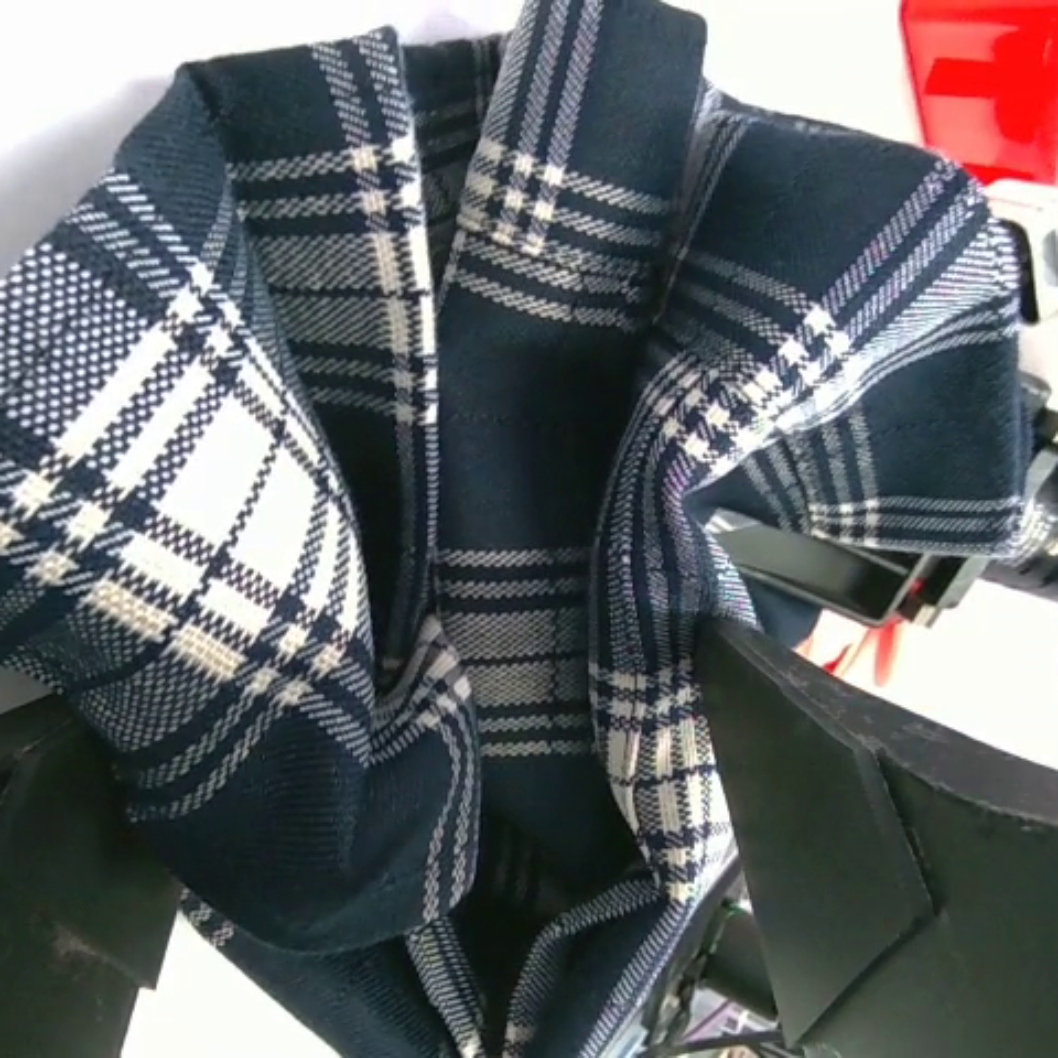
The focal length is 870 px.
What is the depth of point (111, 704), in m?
0.094
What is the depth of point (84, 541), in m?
0.082
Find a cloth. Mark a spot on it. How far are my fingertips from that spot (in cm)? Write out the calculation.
Where the fingertips would meet: pixel (463, 635), depth ≈ 14.9 cm
Cloth: pixel (327, 461), depth ≈ 10.5 cm
Ahead = object depth - fingertip depth = 10.5 - 14.9 = -4.4 cm
Right of the fingertips ≈ -1.5 cm
Down from the fingertips ≈ -2.6 cm
Distance = sqrt(ahead^2 + right^2 + down^2) = sqrt((-4.4)^2 + (-1.5)^2 + (-2.6)^2) = 5.3 cm
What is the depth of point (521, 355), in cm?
13.5
